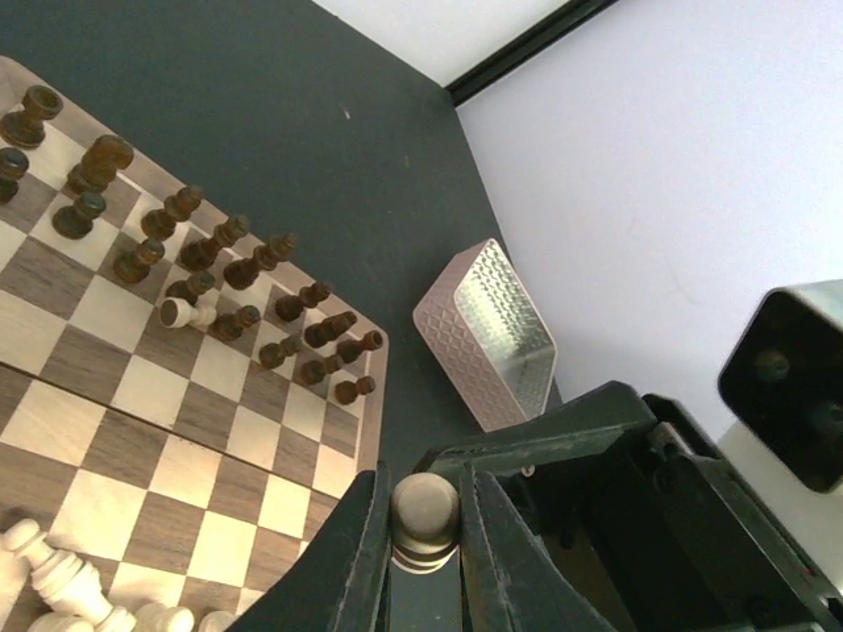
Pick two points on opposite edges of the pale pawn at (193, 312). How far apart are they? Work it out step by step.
Real size ≈ 2.8 cm
Edges: (160, 312), (216, 312)
Apparent size = 216 - 160 = 56 px
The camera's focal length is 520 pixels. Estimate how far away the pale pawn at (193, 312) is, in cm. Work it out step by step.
Distance = focal length * real size / apparent size = 520 * 2.8 / 56 = 26.0 cm
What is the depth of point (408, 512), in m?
0.085
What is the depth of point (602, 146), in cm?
75.9
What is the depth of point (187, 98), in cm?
36.6
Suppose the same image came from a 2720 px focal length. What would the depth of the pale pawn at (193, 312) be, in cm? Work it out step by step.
Distance = focal length * real size / apparent size = 2720 * 2.8 / 56 = 136.0 cm
